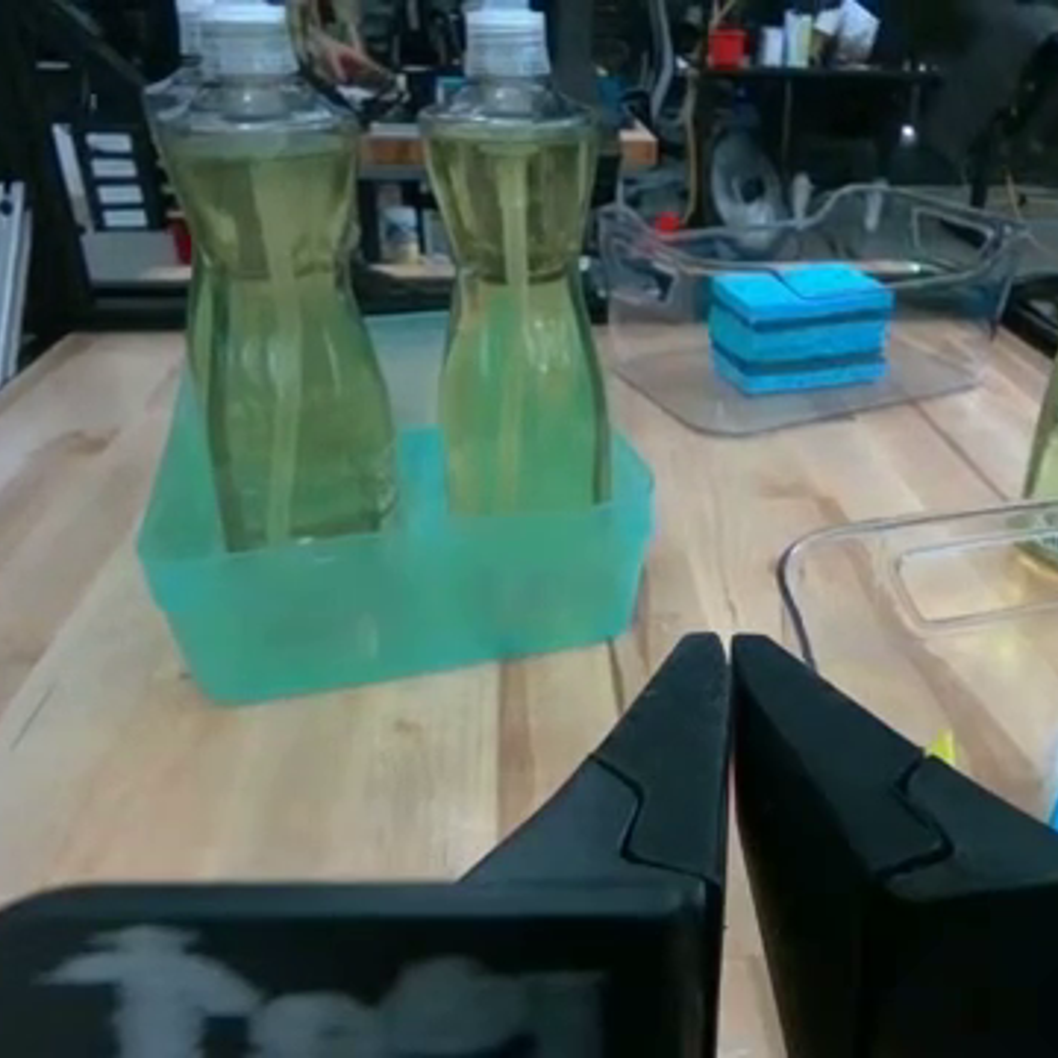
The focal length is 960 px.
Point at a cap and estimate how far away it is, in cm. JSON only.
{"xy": [245, 45], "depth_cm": 29.2}
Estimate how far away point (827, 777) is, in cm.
7.2
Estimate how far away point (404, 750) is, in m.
0.332
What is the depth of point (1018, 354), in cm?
71.0
